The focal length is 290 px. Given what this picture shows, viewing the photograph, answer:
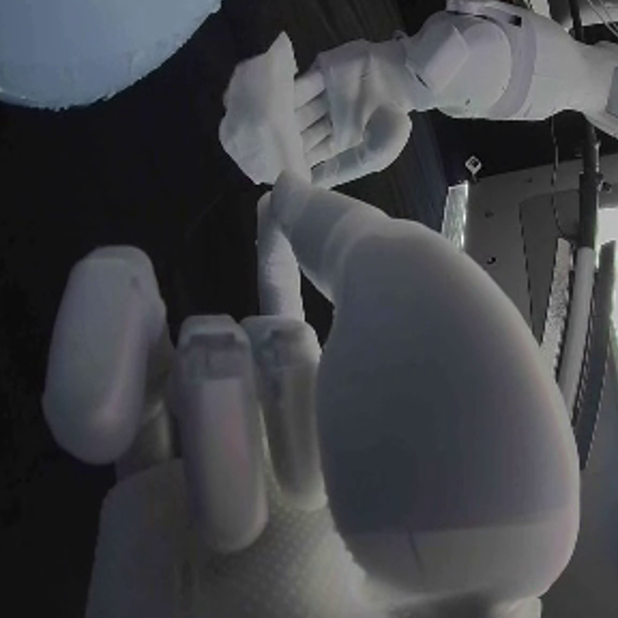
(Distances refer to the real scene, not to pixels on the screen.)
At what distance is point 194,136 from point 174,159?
0.080 meters

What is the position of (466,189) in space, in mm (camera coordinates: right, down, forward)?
(1611, -975, 2566)

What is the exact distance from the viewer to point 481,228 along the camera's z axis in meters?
2.145

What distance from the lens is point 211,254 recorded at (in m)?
0.697

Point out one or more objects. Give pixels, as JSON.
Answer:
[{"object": "mask", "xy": [267, 101]}]

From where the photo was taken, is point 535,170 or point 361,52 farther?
point 535,170

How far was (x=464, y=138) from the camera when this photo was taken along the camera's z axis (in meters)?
2.405

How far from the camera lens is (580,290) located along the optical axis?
16.18 inches

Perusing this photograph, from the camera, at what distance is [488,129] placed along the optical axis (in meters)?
2.241

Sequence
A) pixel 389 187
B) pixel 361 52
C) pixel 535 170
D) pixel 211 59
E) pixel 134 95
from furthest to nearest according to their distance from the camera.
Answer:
pixel 535 170 → pixel 389 187 → pixel 211 59 → pixel 134 95 → pixel 361 52

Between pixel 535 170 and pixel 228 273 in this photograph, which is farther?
pixel 535 170

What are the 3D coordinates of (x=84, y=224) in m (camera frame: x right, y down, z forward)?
(-0.440, -0.124, 0.458)

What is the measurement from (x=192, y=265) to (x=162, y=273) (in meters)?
0.080

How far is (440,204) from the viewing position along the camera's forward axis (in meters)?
2.462

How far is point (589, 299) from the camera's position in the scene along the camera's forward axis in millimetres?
396

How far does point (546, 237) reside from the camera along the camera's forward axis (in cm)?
170.0

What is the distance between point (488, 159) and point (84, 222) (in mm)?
3189

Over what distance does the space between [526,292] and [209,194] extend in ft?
6.277
